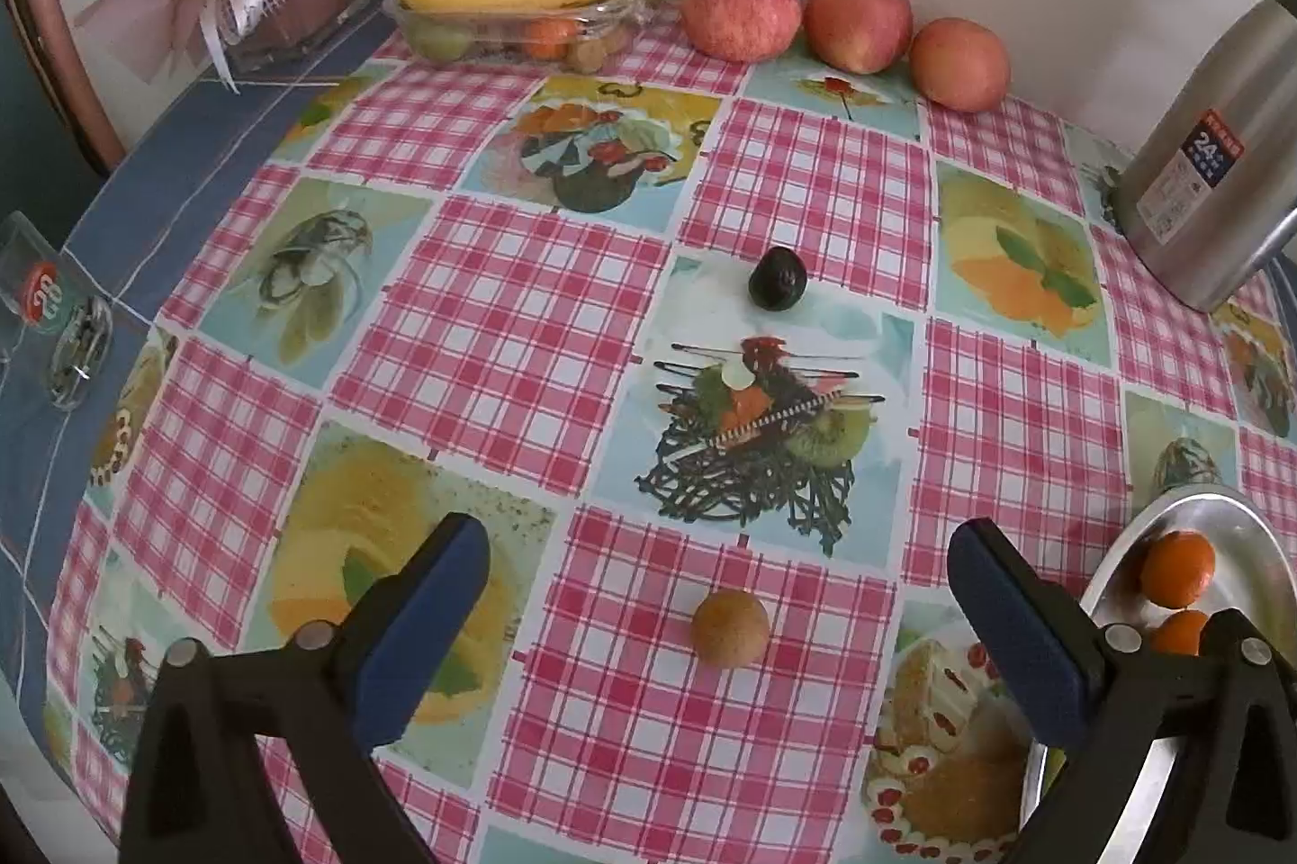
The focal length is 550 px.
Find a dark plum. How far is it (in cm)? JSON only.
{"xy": [777, 278], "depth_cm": 22.5}
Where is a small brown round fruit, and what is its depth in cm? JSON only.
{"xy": [729, 629], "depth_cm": 15.8}
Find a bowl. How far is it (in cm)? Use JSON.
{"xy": [1155, 533], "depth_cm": 18.1}
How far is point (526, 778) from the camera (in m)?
0.141
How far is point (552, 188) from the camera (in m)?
0.262
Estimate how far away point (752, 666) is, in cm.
17.1
